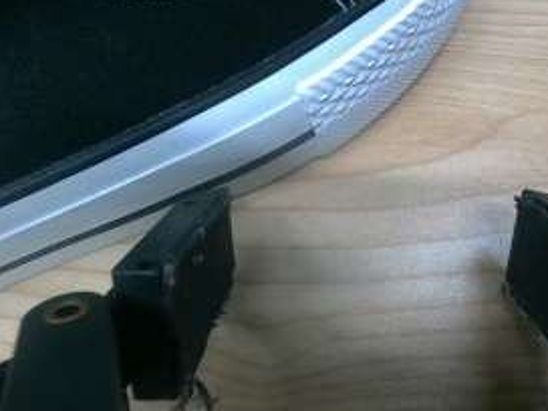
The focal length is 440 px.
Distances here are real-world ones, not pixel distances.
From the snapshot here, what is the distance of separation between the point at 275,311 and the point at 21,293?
61mm

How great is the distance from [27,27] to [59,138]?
0.020 m

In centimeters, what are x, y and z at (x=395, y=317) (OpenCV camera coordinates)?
(2.8, 2.6, 9.9)

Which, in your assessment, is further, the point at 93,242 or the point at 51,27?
the point at 93,242

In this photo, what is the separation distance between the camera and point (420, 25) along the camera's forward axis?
116 millimetres

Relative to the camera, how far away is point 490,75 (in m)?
0.129

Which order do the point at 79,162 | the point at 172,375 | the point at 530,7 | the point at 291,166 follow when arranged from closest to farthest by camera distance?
1. the point at 172,375
2. the point at 79,162
3. the point at 291,166
4. the point at 530,7

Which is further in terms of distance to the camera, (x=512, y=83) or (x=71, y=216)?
(x=512, y=83)

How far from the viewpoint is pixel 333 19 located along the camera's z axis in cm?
10.5

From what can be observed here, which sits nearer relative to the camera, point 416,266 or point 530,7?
point 416,266

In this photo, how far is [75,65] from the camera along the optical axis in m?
0.088

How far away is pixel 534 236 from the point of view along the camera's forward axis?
0.076 meters

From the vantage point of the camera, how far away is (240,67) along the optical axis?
0.099 metres

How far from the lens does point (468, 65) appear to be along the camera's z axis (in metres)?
0.132

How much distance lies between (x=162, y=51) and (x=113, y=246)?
0.051m

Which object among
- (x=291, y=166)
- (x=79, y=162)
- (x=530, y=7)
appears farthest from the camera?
(x=530, y=7)

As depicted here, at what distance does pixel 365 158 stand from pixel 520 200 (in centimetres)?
4.7

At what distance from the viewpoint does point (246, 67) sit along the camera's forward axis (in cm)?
9.9

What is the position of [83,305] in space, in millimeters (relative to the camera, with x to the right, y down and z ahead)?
(-27, 15, 68)

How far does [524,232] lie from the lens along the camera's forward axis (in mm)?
79

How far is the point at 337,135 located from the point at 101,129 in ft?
0.187

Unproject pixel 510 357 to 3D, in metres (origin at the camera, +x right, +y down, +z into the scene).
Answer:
(0.053, 0.034, 0.092)

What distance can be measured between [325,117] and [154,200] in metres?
0.046
